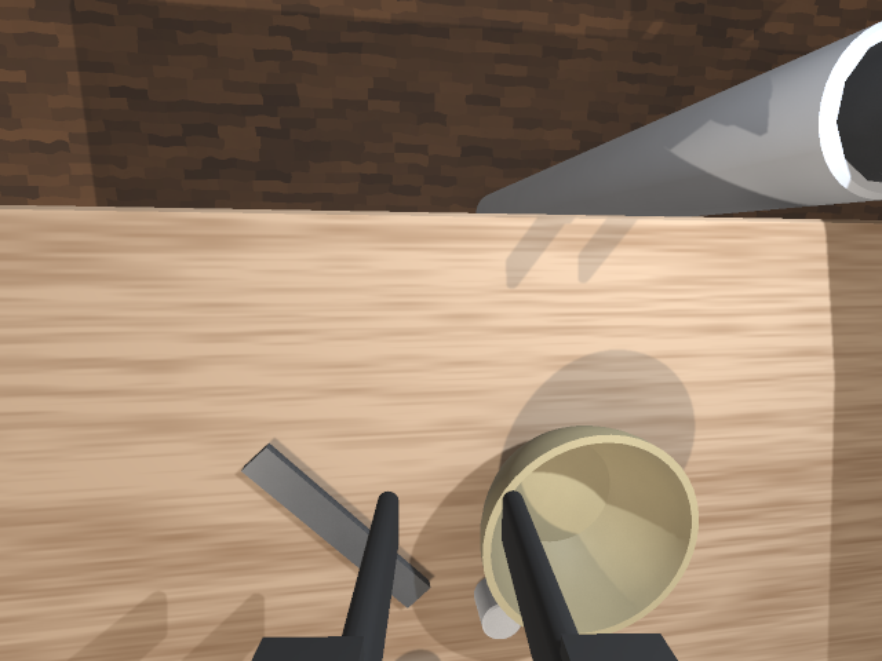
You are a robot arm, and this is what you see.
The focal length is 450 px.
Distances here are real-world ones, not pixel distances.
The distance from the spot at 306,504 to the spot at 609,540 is 17 centimeters.
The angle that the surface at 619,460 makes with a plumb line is 33 degrees.
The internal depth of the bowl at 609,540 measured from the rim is 5 centimeters.
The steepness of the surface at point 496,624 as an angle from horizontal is 0 degrees.
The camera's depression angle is 76 degrees.
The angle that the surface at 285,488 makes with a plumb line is 90 degrees.
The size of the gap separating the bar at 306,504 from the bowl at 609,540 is 5 centimeters.
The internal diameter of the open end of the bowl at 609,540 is 10 centimeters.
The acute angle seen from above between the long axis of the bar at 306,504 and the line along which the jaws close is 48 degrees.
